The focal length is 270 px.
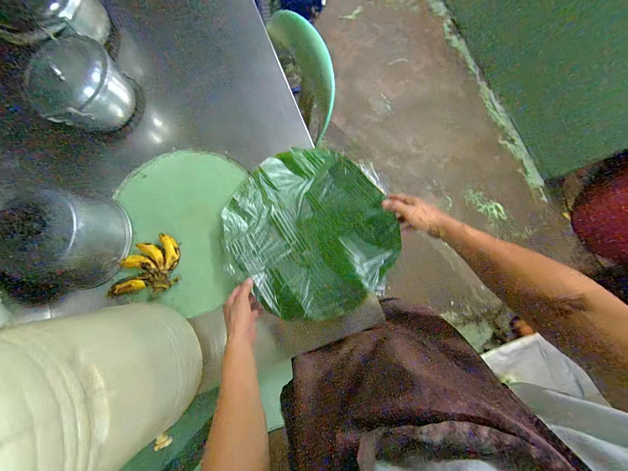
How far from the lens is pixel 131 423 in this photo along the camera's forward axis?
401mm

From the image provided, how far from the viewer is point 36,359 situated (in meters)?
0.323

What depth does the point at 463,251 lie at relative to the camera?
464 millimetres

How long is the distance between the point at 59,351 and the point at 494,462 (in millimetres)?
491

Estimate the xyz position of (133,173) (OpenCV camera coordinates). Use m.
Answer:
(-0.469, -0.162, 0.707)

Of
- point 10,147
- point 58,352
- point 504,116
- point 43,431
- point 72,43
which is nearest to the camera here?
point 43,431

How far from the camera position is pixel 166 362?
507mm

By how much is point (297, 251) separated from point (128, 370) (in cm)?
37.2

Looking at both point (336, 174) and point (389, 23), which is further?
point (389, 23)

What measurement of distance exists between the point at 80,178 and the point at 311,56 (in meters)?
0.633

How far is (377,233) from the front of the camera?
0.600 meters

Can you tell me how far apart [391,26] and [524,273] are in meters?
1.516

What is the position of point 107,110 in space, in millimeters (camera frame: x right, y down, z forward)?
(-503, -305, 665)

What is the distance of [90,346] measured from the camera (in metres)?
0.396

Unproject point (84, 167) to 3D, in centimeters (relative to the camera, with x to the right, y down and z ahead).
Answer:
(-53.7, -15.9, 63.6)

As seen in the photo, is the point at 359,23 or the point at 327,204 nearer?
the point at 327,204

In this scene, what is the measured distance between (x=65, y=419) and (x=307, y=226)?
0.490 meters

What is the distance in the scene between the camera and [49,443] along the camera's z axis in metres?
0.290

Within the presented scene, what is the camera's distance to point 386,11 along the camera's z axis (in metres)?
1.383

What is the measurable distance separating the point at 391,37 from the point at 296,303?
1.498m

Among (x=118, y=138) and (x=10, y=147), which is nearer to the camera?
(x=10, y=147)

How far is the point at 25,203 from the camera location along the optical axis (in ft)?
1.757

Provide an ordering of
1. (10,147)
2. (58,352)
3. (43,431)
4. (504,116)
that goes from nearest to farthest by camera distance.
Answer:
1. (43,431)
2. (58,352)
3. (10,147)
4. (504,116)
